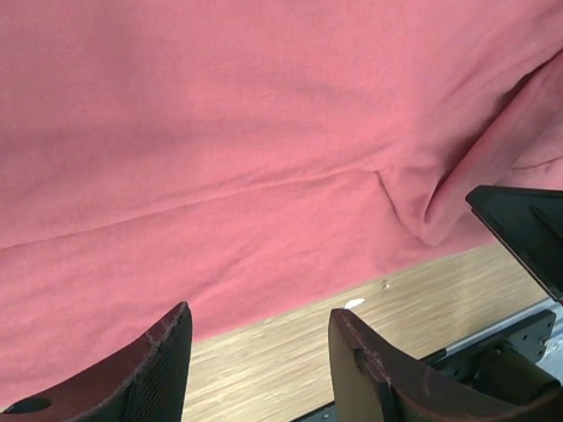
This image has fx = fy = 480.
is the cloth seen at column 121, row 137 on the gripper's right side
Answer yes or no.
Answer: No
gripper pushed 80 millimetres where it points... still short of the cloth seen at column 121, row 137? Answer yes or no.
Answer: Yes
